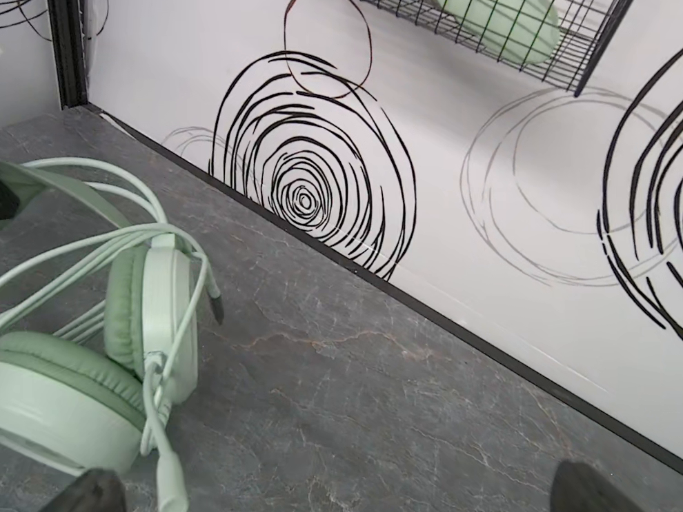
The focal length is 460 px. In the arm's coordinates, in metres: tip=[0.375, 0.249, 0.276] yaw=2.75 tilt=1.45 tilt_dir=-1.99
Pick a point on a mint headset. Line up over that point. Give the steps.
Mint headset: pixel (77, 407)
Going straight down, the gripper lands: below the image
Error right in the image ≈ -0.100 m
Error up in the image ≈ 0.092 m
Image right, in the arm's axes = (cos(yaw), sin(yaw)) = (cos(2.75), sin(2.75)) = (-0.924, 0.382)
Image up, in the arm's axes = (-sin(yaw), cos(yaw)) = (-0.382, -0.924)
Move = error right × image right + error up × image up = -0.100 × (-0.924, 0.382) + 0.092 × (-0.382, -0.924) = (0.057, -0.123) m
Goal = tip + move = (0.375, 0.249) + (0.057, -0.123) = (0.432, 0.126) m
Length of the move = √(0.057² + (-0.123)²) = 0.136 m
Lined up before moving (within 0.02 m)? 0.136 ≥ 0.02, so no
